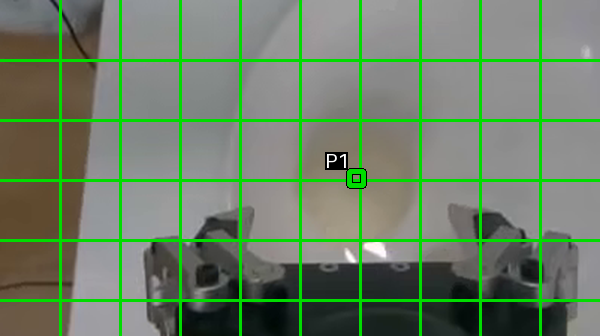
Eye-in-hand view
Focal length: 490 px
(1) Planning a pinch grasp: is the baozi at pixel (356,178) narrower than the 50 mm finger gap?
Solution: No
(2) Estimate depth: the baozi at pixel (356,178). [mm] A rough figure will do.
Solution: 327
